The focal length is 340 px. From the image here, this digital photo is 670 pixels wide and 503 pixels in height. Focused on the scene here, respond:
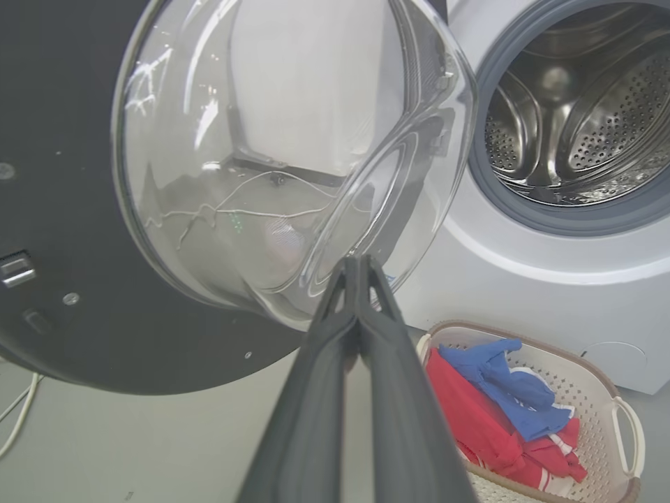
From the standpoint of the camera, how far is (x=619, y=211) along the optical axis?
0.455 metres

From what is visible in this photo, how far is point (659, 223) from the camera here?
0.432 m

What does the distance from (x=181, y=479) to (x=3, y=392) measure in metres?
0.387

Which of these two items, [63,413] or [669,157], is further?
[63,413]

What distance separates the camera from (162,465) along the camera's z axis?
54.9 centimetres

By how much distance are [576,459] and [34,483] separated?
0.786 meters

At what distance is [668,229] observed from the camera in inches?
16.95

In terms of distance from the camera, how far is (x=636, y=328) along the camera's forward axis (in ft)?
1.687

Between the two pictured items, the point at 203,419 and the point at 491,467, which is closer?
the point at 491,467

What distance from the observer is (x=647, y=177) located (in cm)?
44.2

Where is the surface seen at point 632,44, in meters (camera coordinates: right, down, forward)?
(0.594, -0.417, 0.591)

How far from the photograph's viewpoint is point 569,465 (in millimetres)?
447

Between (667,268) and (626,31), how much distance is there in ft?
1.588

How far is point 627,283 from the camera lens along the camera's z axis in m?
0.478

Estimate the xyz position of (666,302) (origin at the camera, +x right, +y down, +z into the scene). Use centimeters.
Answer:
(51.6, 8.2, 46.9)

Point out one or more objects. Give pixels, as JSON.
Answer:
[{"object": "door", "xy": [35, 209]}]

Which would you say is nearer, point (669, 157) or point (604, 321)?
point (669, 157)

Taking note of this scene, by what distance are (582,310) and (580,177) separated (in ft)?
1.331
